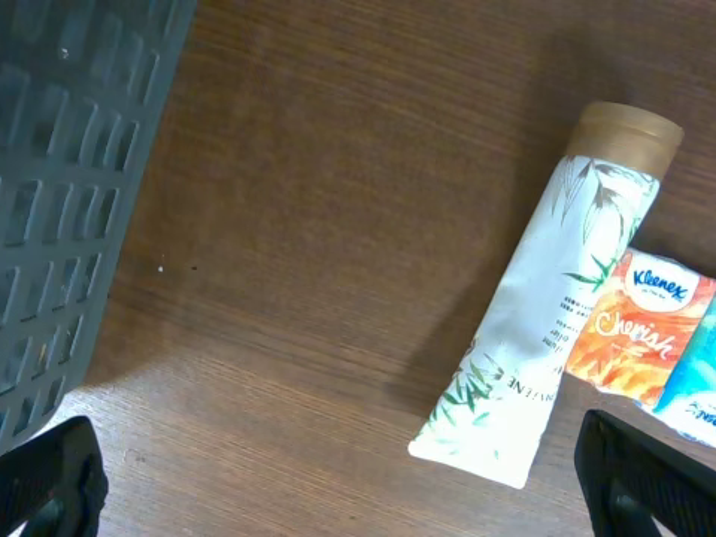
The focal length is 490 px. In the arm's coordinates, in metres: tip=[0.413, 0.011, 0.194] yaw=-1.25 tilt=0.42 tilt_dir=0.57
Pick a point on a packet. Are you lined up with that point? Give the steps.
Packet: at (657, 297)
Going straight down, the gripper lands at: (376, 308)
Error right in the picture ≈ 0.149 m
Error up in the picture ≈ 0.013 m
Picture right, in the arm's axes = (cos(yaw), sin(yaw)) = (cos(-1.25), sin(-1.25)) = (0.315, -0.949)
Picture up, in the arm's axes = (-sin(yaw), cos(yaw)) = (0.949, 0.315)
Move = error right × picture right + error up × picture up = 0.149 × (0.315, -0.949) + 0.013 × (0.949, 0.315) = (0.059, -0.137) m
Goal = tip + move = (0.413, 0.011) + (0.059, -0.137) = (0.472, -0.126) m
Length of the move = √(0.059² + (-0.137)²) = 0.149 m
Lined up (within 0.02 m)? 0.149 ≥ 0.02, so no
